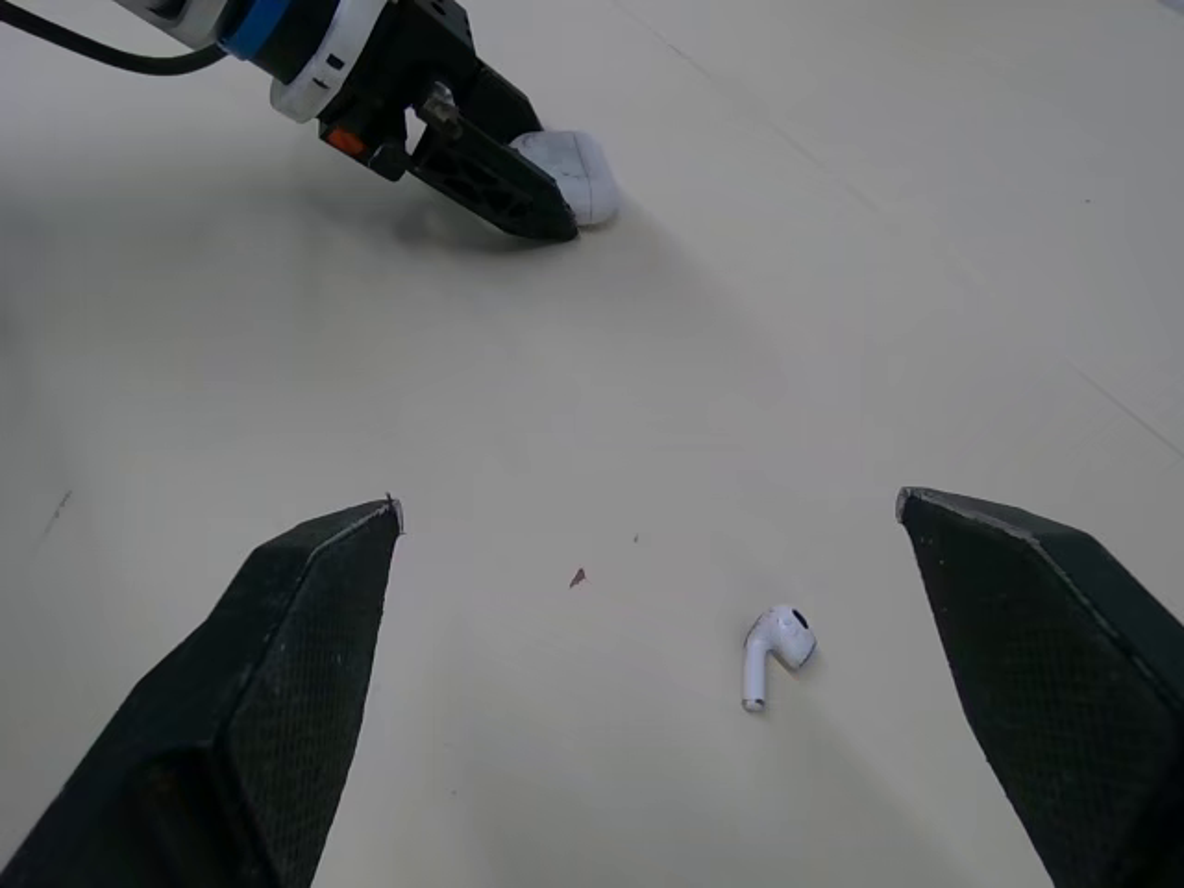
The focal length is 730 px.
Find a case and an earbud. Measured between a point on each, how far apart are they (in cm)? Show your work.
Case: pixel (568, 172), depth ≈ 31.6 cm
Earbud: pixel (779, 628), depth ≈ 21.0 cm
Difference across the image ≈ 18.5 cm
Depth difference = 31.6 - 21.0 = 10.6 cm
Distance = sqrt(difference across the image^2 + depth difference^2) = sqrt(18.5^2 + 10.6^2) = 21.3 cm
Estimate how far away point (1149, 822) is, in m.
0.06
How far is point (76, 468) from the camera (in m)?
0.23
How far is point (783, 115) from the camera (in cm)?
40.8
